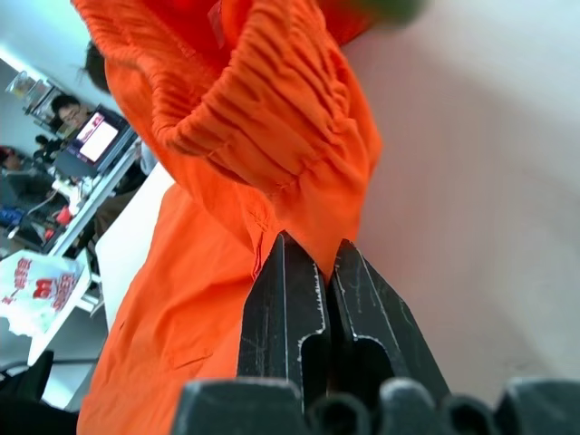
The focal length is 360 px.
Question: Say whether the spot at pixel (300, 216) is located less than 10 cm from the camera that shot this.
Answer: yes

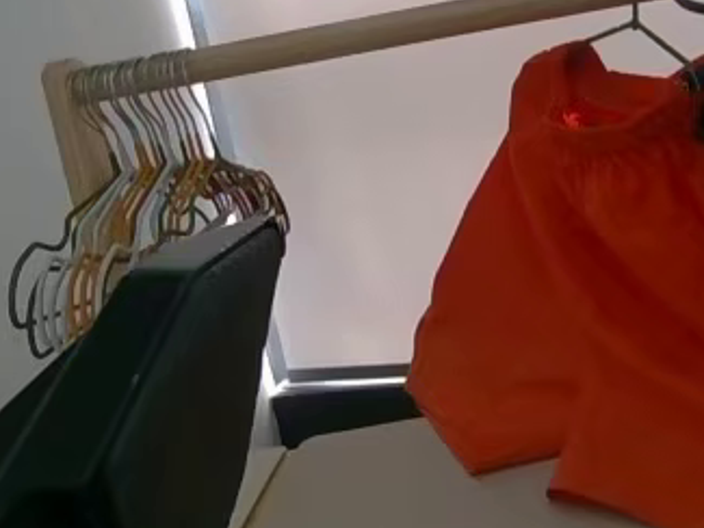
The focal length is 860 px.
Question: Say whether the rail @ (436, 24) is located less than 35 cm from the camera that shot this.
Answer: no

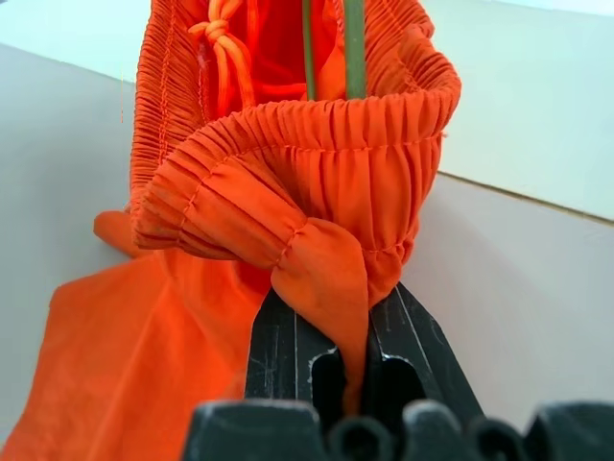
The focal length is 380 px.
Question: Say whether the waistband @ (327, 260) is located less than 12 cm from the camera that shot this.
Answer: yes

